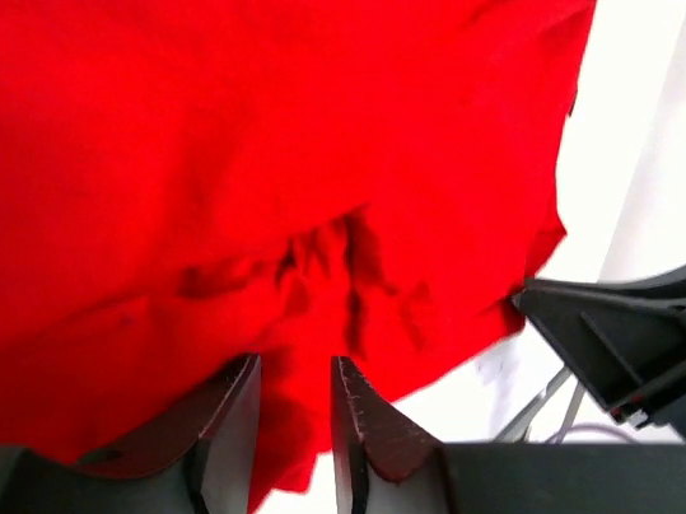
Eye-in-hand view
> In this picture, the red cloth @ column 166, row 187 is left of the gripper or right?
left
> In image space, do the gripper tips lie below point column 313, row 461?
no
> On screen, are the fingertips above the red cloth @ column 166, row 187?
no
